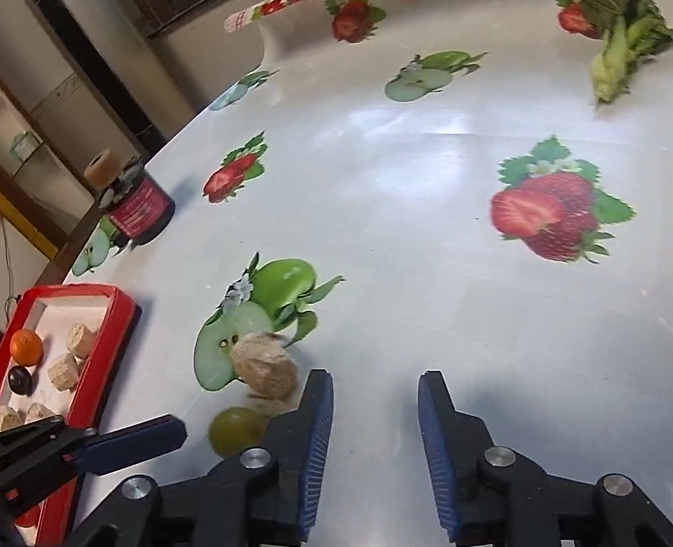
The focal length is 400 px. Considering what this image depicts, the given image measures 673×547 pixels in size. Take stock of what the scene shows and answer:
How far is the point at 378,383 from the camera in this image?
16.9 centimetres

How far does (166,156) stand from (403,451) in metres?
0.435

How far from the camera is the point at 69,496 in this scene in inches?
7.61

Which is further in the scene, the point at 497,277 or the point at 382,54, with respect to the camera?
the point at 382,54

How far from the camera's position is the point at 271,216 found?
0.915ft

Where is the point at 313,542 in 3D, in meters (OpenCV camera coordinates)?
(-0.012, 0.109, 0.137)

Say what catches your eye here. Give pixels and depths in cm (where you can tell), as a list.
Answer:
- grape [237,429]: 16.7 cm
- orange fruit [26,346]
- dark plum-like fruit [21,379]

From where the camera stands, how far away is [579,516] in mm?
59

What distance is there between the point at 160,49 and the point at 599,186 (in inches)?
86.45

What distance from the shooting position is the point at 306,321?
207 millimetres

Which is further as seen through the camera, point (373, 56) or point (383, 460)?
point (373, 56)

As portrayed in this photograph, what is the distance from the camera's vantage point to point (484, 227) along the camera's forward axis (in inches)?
7.60

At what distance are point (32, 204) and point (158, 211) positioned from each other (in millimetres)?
1871

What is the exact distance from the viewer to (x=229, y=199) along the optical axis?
322 millimetres

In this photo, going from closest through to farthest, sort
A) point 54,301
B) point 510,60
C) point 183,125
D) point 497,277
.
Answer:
point 497,277 → point 510,60 → point 54,301 → point 183,125

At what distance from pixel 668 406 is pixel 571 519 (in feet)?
0.291

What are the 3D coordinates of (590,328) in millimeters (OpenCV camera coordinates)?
(103, 22, 139)

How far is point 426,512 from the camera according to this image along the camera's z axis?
12.7 cm
